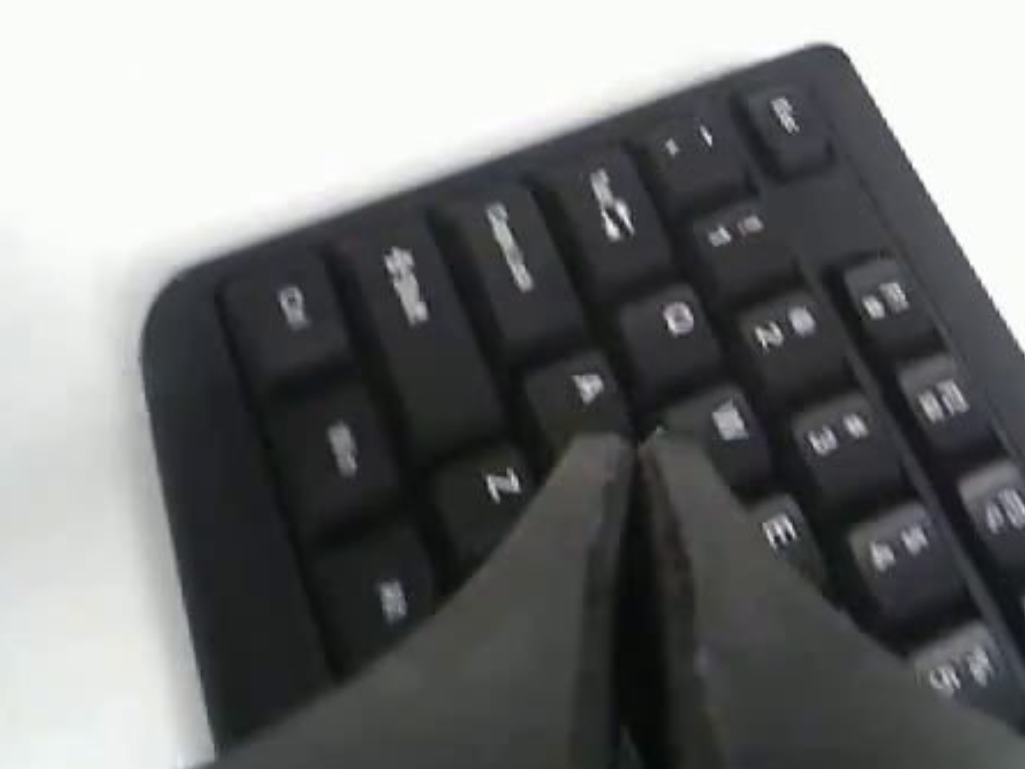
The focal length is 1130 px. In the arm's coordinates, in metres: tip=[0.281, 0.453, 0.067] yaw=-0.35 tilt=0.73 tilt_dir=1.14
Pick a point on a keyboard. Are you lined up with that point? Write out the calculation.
Keyboard: at (461, 279)
Where the gripper would land if lowered vertically: (585, 619)
Gap right in the picture ≈ -0.023 m
Gap up in the picture ≈ 0.054 m
Picture right, in the arm's axes = (cos(yaw), sin(yaw)) = (cos(-0.35), sin(-0.35)) = (0.939, -0.343)
Picture up, in the arm's axes = (-sin(yaw), cos(yaw)) = (0.343, 0.939)
Move = gap right × picture right + gap up × picture up = -0.023 × (0.939, -0.343) + 0.054 × (0.343, 0.939) = (-0.003, 0.059) m
New position = tip + move = (0.281, 0.453) + (-0.003, 0.059) = (0.278, 0.512) m
Distance to move = √((-0.003)² + 0.059²) = 0.059 m
Lined up (within 0.02 m)? 0.059 ≥ 0.02, so no
